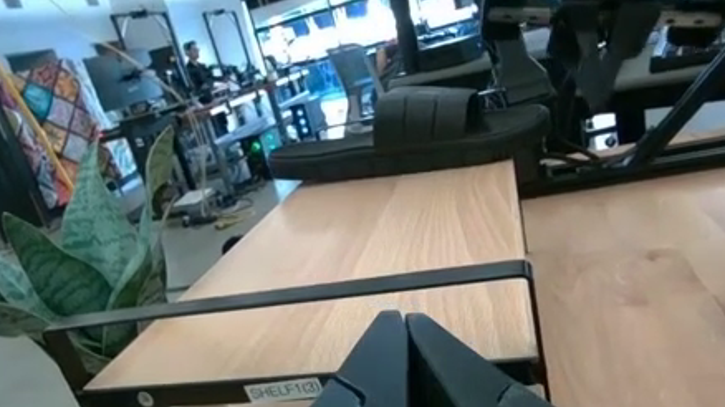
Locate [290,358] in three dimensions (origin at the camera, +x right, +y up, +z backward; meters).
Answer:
(-0.029, -0.062, -0.210)

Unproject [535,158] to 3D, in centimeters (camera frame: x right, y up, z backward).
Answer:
(23.5, 6.1, -73.8)

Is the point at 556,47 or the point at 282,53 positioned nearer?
the point at 556,47

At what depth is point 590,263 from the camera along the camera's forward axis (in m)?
0.522

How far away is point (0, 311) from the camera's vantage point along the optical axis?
289 millimetres

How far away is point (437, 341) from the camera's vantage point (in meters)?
0.088

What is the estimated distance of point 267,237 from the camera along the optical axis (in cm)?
36.6

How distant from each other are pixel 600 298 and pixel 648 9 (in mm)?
233

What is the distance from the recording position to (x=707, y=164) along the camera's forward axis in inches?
25.92

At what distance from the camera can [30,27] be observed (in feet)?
14.254

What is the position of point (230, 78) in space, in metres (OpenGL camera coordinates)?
(-1.091, 1.029, -4.487)

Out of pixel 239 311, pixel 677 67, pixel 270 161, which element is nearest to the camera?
pixel 239 311

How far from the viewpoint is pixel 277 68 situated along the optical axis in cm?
448.5

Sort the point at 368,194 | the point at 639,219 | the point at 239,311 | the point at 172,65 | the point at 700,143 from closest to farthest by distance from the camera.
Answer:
the point at 239,311
the point at 368,194
the point at 639,219
the point at 700,143
the point at 172,65

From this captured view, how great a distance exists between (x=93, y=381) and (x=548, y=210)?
1.845 ft

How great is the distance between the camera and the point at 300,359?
20.7 cm

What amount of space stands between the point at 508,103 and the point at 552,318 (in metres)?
0.326

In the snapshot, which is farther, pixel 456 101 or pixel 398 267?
pixel 456 101

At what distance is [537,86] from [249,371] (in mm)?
573

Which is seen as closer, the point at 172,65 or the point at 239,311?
the point at 239,311

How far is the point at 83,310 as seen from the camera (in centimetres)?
31.1

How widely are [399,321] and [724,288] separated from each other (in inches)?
17.26

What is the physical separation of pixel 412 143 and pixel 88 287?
25.3cm
